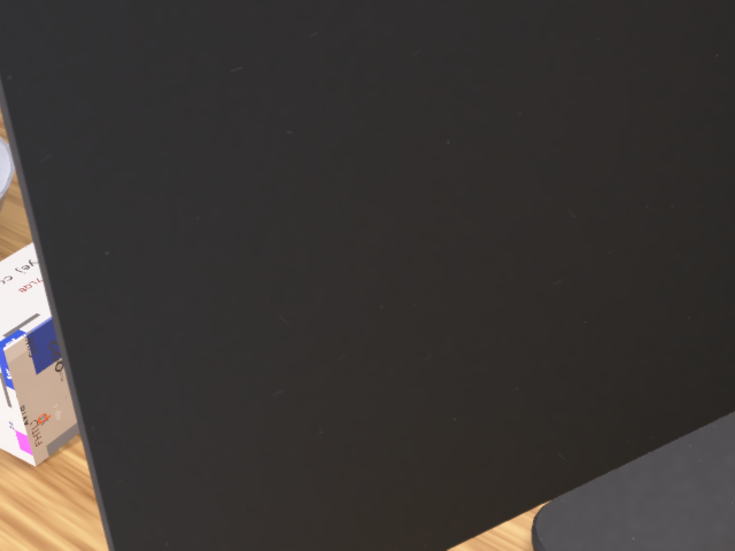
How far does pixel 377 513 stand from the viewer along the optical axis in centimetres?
37.3

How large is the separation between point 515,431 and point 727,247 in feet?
0.309

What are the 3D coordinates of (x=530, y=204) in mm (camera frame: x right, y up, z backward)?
(46, 20, -345)

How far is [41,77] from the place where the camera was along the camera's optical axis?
255mm

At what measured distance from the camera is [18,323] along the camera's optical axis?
0.598 metres

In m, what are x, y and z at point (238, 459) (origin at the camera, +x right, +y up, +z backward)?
(-0.035, -0.051, -0.333)

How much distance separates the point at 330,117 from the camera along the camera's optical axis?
297mm

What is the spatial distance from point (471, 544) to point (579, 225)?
0.243m

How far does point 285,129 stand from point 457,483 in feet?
0.482

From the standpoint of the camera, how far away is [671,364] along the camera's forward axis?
0.415 m

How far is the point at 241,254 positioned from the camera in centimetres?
30.2

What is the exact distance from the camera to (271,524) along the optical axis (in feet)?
1.152

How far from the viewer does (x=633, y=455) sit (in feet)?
1.405

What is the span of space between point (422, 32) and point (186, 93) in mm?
63

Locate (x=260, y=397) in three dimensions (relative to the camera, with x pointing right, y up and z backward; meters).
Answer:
(-0.029, -0.033, -0.327)

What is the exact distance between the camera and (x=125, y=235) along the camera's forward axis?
0.928 ft
